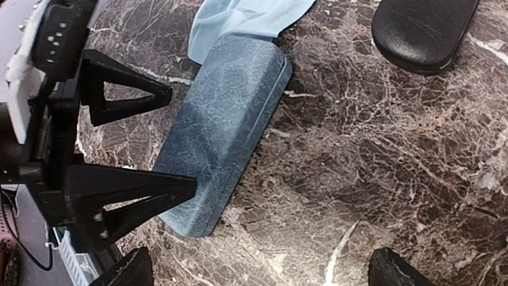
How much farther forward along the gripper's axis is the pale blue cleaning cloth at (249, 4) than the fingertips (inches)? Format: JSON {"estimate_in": 9.5}
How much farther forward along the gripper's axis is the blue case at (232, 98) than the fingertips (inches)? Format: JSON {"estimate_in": 5.2}
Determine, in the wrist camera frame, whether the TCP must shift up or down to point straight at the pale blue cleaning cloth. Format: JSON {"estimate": "up"}
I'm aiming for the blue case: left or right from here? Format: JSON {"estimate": "left"}
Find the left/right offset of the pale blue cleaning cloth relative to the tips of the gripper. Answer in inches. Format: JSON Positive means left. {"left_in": 0.5}
